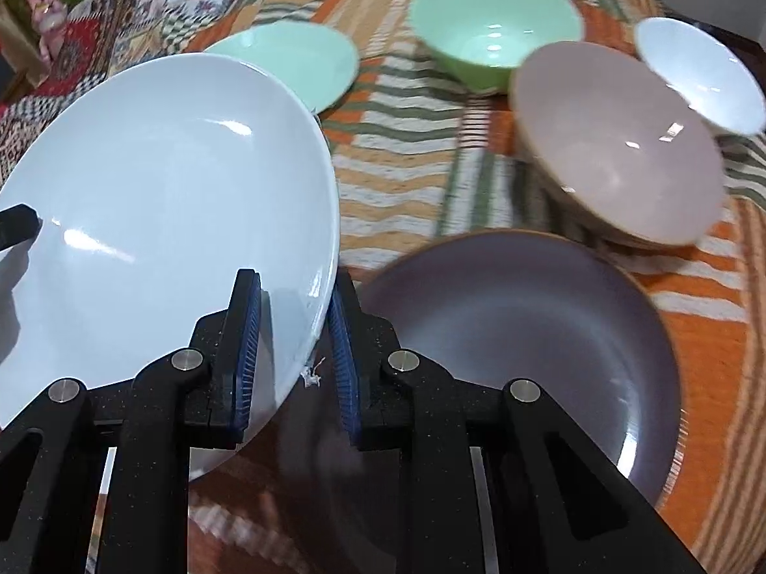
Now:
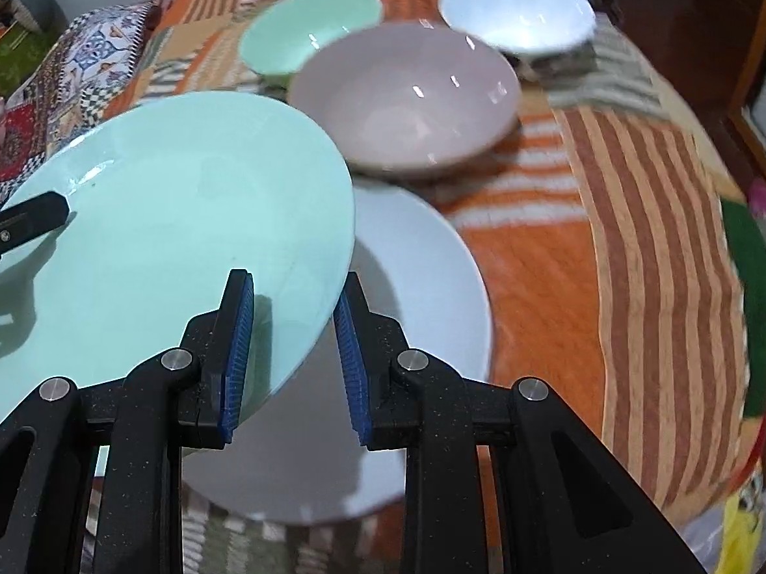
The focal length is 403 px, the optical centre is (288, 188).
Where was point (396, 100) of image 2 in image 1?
[599, 137]
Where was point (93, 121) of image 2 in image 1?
[173, 51]
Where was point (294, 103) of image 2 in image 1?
[522, 114]
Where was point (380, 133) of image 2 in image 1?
[575, 169]
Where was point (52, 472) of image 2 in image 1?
on the gripper
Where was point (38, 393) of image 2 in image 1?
on the gripper
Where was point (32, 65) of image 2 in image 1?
out of view
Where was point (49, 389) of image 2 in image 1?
on the gripper
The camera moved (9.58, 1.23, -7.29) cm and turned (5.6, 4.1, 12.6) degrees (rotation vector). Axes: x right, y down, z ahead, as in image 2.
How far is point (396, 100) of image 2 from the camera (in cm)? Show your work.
In image 1: (599, 137)
Lens distortion: too large to triangulate
Depth ≈ 30.3 cm
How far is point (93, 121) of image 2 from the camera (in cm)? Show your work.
In image 1: (173, 51)
Lens distortion: too large to triangulate
Depth ≈ 66.1 cm
